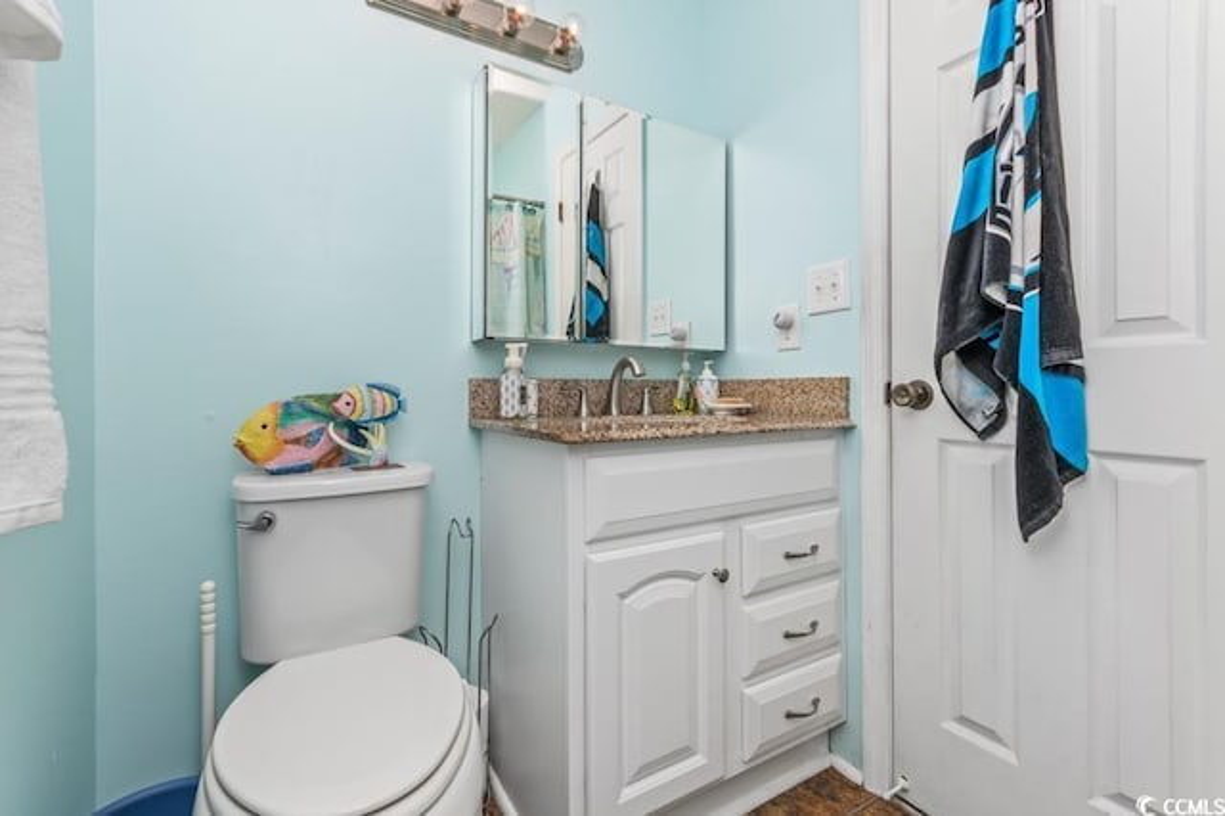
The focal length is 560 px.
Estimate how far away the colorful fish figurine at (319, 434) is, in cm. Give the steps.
Opposite edges: (236, 431), (397, 417)
Actual size ~ 34.9 cm
Size in the image = sqrt((397 - 236)**2 + (431 - 417)**2) = 162 px
Distance from the camera = focal length * actual size / size in the image = 560 * 34.9 / 162 = 120.6 cm
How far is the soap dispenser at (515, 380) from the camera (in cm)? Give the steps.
Opposite edges: (514, 342), (511, 418)
Actual size ~ 19.9 cm
Size in the image = sqrt((514 - 511)**2 + (418 - 342)**2) = 76 px
Distance from the camera = focal length * actual size / size in the image = 560 * 19.9 / 76 = 146.6 cm
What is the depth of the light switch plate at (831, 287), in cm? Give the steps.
Opposite edges: (828, 262), (828, 313)
Actual size ~ 13.0 cm
Size in the image = 313 - 262 = 51 px
Distance from the camera = focal length * actual size / size in the image = 560 * 13.0 / 51 = 142.7 cm
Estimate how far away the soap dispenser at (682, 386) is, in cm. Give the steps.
Opposite edges: (683, 353), (683, 414)
Actual size ~ 18.9 cm
Size in the image = 414 - 353 = 61 px
Distance from the camera = focal length * actual size / size in the image = 560 * 18.9 / 61 = 173.5 cm
